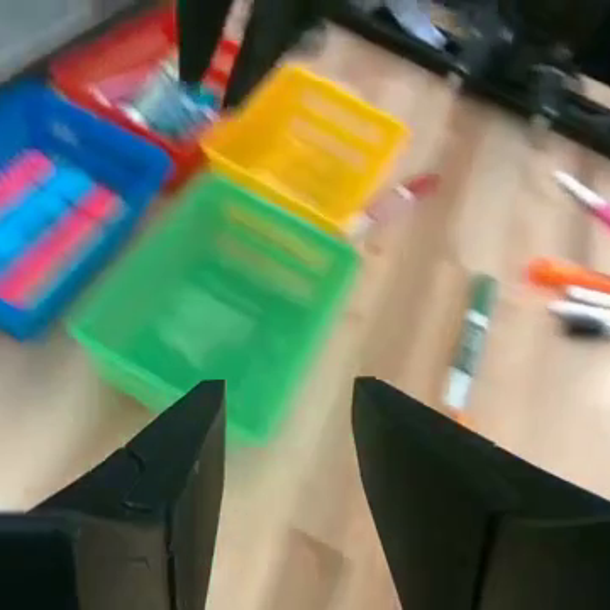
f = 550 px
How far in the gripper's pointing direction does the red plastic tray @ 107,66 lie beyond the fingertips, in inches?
Approx. 14.4 in.
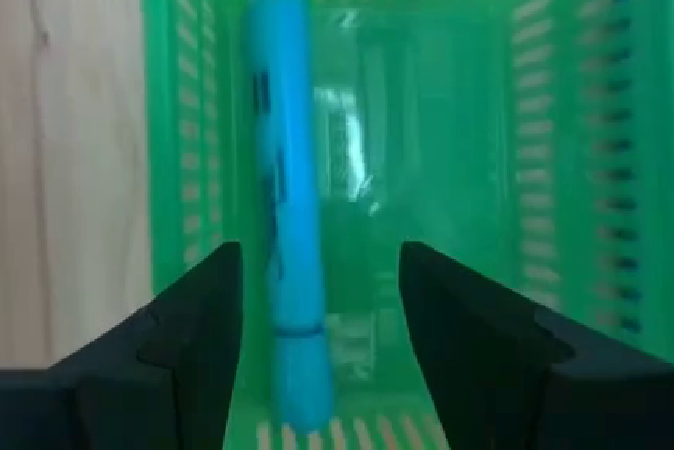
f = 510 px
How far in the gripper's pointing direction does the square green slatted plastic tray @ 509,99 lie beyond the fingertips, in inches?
Approx. 2.3 in.
